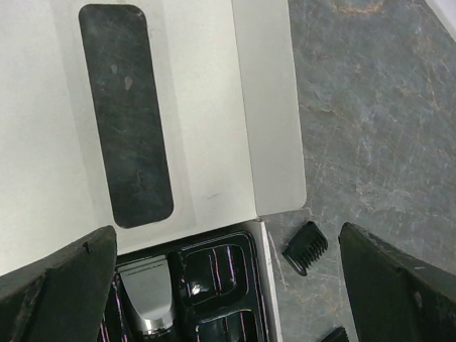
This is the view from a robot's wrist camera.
<question>If you slide a card upward over the picture from the bottom, which of the white box lid or the clipper disappears later?</question>
<answer>the white box lid</answer>
<question>To slide the clipper toward the white box lid, which way do I push it, right or left, from the camera's view?</question>
<answer>left</answer>
<question>Is there more horizontal room between the clipper and the right edge of the photo than between it and the left edge?</question>
<answer>yes</answer>
<question>Which border of the image, left or right, is farther from the white box lid?</question>
<answer>right</answer>
